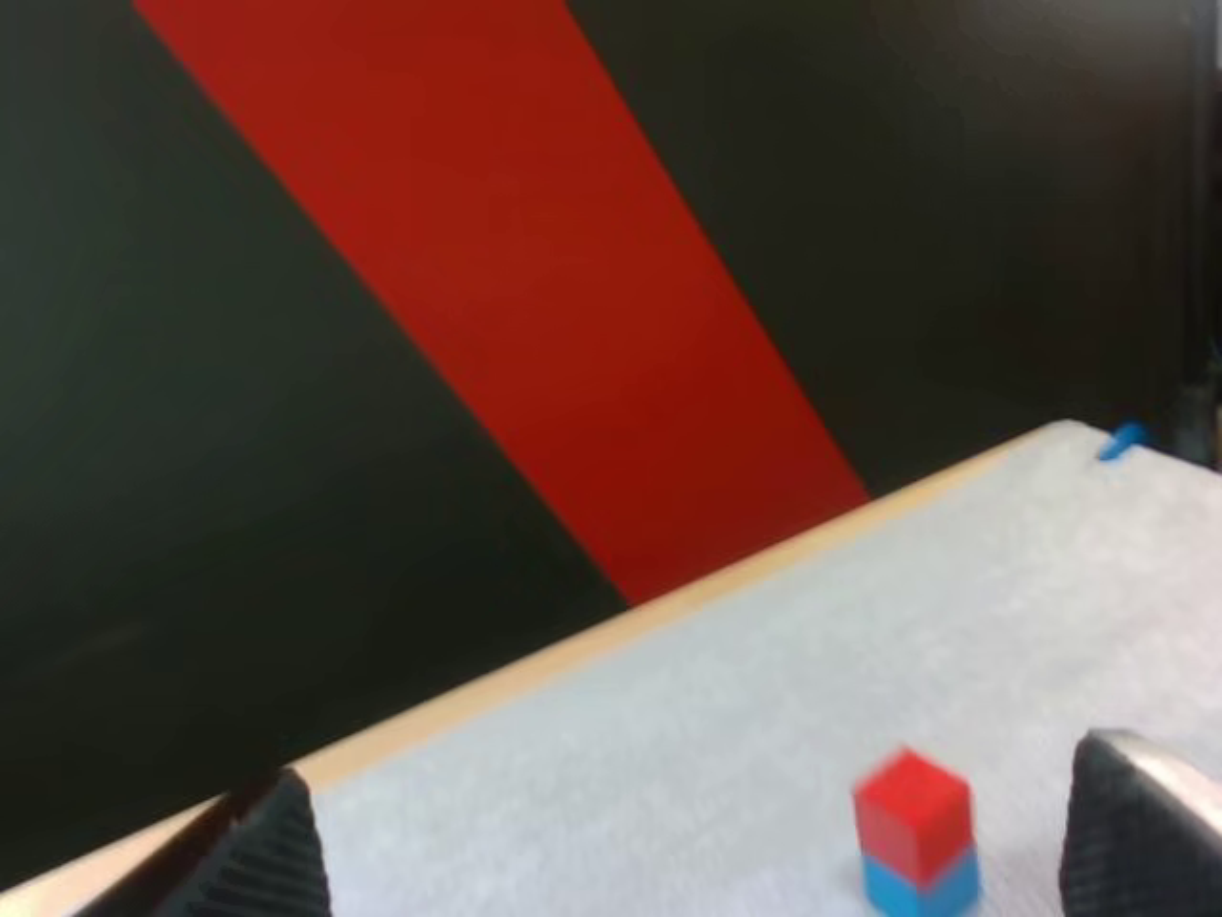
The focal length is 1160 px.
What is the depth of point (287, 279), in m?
0.953
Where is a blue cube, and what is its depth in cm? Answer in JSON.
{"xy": [951, 887], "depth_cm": 54.9}
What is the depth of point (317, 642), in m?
1.098
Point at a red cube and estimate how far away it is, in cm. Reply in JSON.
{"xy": [913, 807], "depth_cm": 52.7}
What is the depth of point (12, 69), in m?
0.804
